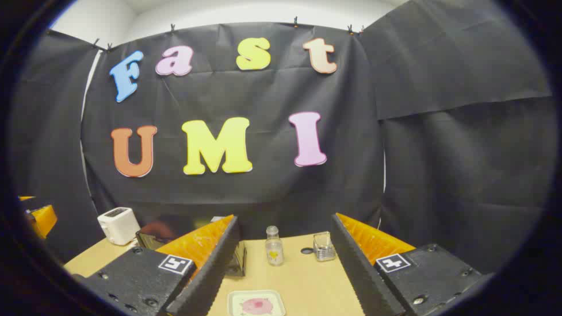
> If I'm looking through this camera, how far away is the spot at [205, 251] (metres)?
Approx. 0.091 metres
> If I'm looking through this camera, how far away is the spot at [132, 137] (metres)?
Approx. 0.780 metres
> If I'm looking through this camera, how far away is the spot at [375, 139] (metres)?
Approx. 1.008 metres
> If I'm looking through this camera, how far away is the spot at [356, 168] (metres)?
Approx. 1.015 metres
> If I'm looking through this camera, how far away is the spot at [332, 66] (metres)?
Approx. 0.971 metres
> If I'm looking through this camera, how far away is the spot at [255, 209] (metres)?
Approx. 0.940 metres
